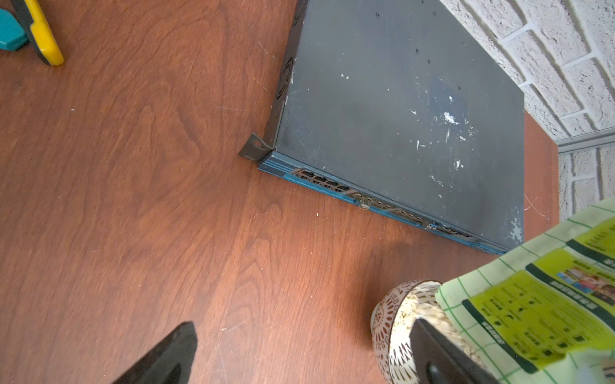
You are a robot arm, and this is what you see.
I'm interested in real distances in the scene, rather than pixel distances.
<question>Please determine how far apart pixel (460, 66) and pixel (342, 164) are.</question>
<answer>26.6cm</answer>
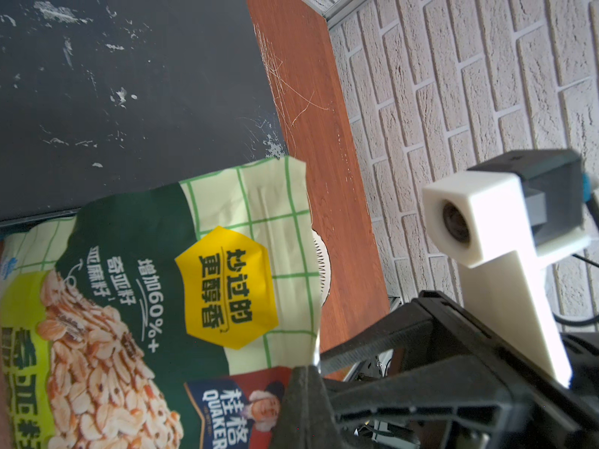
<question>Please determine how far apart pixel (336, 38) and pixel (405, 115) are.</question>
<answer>27.6cm</answer>
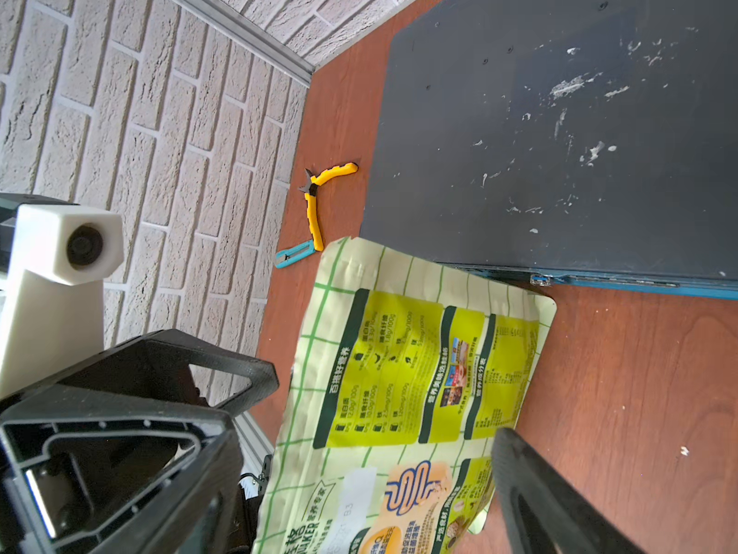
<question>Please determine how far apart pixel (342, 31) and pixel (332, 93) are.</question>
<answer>10.0cm</answer>
